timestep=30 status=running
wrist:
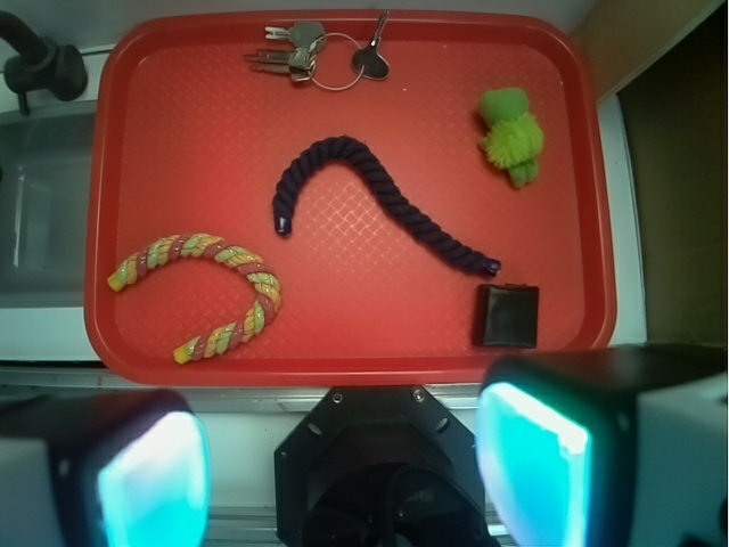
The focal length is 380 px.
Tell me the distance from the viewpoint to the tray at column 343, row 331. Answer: 29.4 centimeters
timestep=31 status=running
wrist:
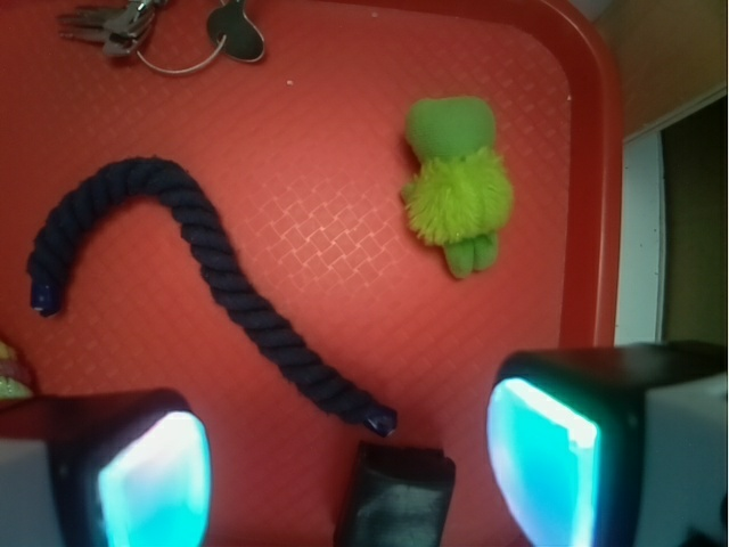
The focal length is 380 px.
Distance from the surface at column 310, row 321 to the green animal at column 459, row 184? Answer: 8.8 centimeters
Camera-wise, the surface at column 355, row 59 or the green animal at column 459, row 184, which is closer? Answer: the green animal at column 459, row 184
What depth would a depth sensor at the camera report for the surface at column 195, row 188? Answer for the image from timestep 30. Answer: 30.2 centimeters
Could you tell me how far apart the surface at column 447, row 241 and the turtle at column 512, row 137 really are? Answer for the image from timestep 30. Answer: 9.2 centimeters
